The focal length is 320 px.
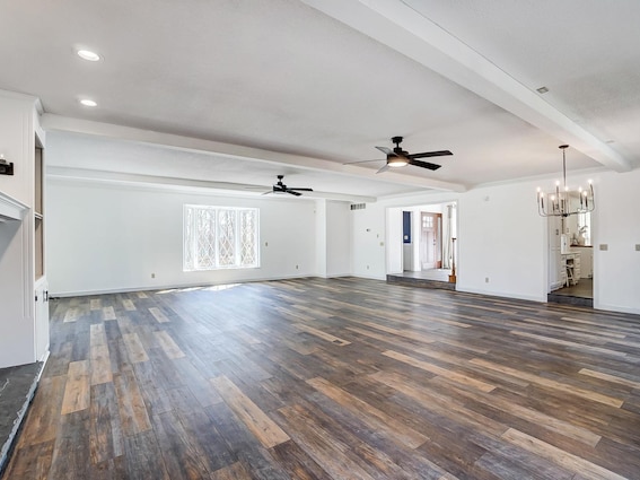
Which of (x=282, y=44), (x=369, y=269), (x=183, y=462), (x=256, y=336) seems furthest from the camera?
(x=369, y=269)

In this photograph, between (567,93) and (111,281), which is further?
(111,281)

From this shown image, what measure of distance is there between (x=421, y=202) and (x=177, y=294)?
6.63 meters

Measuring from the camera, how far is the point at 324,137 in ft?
14.1

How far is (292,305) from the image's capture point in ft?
20.8

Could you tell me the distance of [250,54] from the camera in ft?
7.82

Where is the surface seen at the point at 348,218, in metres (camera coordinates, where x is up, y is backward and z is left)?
(0.75, -11.31, -0.99)

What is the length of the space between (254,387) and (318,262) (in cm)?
817

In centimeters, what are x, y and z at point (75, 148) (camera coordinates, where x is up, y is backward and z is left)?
(136, -485, 363)

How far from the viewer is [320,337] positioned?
4.30 m

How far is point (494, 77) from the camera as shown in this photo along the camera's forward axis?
8.10ft

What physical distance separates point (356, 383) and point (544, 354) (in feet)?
7.50

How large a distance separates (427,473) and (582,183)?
6.65 m

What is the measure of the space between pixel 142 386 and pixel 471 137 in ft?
15.0

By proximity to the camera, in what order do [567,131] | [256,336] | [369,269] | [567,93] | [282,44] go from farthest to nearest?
[369,269] → [256,336] → [567,131] → [567,93] → [282,44]

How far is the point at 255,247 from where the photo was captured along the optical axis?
9932 millimetres

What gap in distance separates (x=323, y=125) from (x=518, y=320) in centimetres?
427

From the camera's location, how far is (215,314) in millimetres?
5572

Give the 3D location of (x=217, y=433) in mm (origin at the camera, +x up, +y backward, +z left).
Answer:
(-1295, -2186, 688)

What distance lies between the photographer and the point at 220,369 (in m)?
3.24

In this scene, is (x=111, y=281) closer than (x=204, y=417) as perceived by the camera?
No

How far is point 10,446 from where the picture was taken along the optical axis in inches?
79.9

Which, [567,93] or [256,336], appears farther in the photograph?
[256,336]
